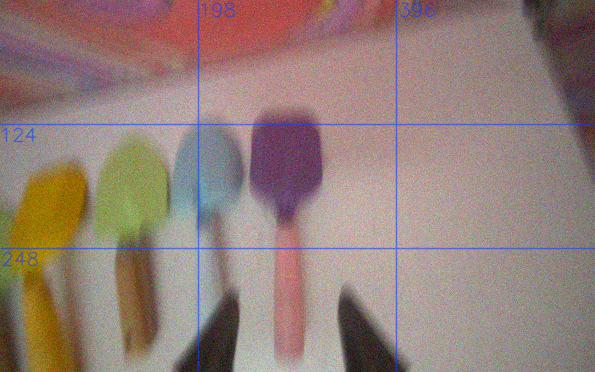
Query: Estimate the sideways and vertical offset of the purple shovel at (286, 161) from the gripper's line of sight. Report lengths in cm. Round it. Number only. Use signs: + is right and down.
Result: [+0, -2]
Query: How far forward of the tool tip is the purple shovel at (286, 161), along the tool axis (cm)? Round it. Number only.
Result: 11
